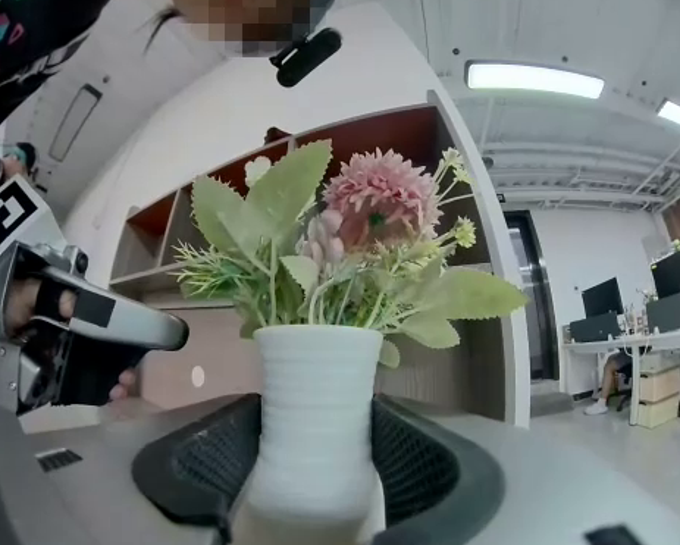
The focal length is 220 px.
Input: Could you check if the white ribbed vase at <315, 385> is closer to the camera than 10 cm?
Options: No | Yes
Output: Yes
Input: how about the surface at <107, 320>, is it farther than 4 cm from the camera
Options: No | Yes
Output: Yes
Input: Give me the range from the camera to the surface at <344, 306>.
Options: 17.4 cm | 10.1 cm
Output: 10.1 cm
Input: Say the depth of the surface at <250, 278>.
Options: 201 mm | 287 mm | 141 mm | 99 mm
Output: 99 mm
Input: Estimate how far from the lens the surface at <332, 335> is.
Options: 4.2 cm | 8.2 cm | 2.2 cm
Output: 8.2 cm
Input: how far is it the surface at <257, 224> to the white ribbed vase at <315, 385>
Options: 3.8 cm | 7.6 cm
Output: 7.6 cm
